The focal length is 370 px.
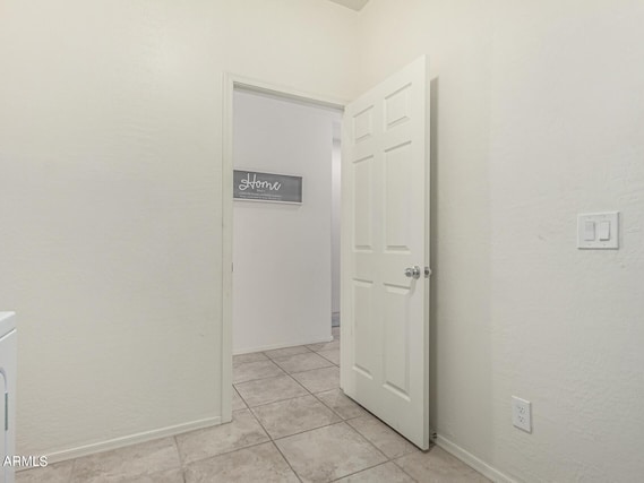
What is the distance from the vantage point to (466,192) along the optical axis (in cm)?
175

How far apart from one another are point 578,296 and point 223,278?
1704 millimetres

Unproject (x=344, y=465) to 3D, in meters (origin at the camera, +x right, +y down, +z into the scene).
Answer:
(0.11, 1.04, 1.72)

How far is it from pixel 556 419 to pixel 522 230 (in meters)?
0.73

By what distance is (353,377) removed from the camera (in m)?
2.43

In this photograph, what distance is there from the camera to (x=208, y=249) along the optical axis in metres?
2.11

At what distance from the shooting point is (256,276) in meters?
3.60

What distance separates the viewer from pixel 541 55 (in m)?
1.44

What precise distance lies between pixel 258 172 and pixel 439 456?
2.76 metres

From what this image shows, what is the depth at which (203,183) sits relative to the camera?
209 centimetres

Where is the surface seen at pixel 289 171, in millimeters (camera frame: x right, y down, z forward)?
(-332, -714, 3770)

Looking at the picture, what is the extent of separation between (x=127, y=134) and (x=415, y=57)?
1624 mm

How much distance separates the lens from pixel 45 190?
178 cm

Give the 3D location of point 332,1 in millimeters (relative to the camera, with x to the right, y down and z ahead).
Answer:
(70, -1625, 2504)

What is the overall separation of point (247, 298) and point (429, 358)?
2065 mm

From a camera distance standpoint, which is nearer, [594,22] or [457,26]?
[594,22]

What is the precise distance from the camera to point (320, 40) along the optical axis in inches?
96.7

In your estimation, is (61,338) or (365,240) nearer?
(61,338)

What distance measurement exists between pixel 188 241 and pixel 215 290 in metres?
0.31

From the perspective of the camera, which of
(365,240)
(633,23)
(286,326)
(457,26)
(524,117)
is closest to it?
(633,23)

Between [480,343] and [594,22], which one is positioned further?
[480,343]

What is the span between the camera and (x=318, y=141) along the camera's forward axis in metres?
3.94

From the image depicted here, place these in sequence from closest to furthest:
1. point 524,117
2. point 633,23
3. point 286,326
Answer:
point 633,23 → point 524,117 → point 286,326
